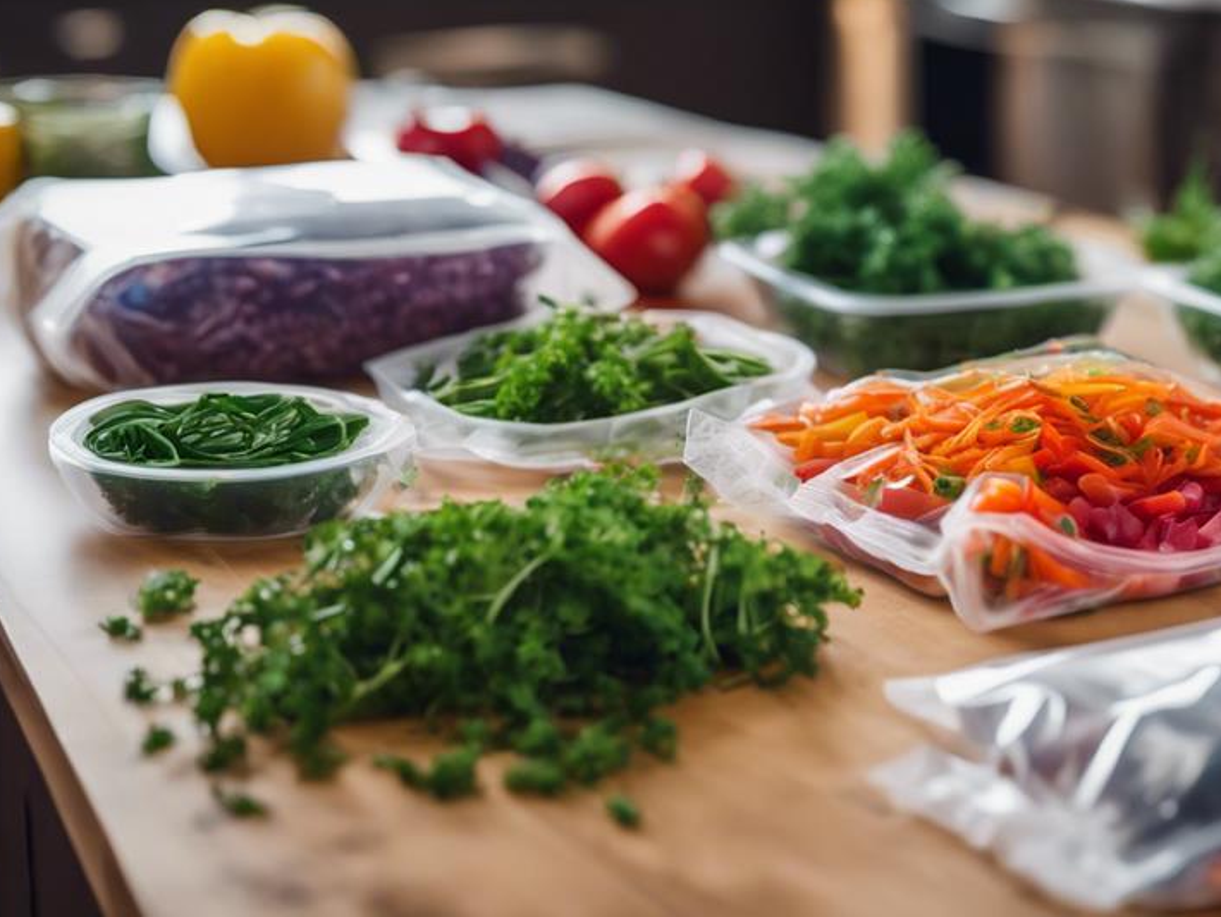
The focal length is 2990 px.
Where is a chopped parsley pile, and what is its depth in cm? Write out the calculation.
Position in the image: (504, 635)
Opposite edges: (126, 692), (846, 584)
Apparent size = √((846 − 126)² + (692 − 584)²) = 728 px
Real size ≈ 25.9 cm
Distance from the camera = focal length × real size ÷ apparent size = 2990 × 25.9 ÷ 728 = 106.4 cm
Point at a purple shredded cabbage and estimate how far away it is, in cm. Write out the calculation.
Position in the image: (291, 313)
Opposite edges: (69, 341), (533, 269)
Apparent size = √((533 − 69)² + (341 − 269)²) = 470 px
Real size ≈ 22.5 cm
Distance from the camera = focal length × real size ÷ apparent size = 2990 × 22.5 ÷ 470 = 143.1 cm
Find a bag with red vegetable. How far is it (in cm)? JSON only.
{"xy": [1037, 480], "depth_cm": 117.7}
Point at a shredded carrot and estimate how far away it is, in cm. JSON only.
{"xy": [1037, 449], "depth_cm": 119.0}
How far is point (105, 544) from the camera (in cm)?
122.2
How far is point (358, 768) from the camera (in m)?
1.034
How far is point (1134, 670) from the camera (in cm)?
102.3
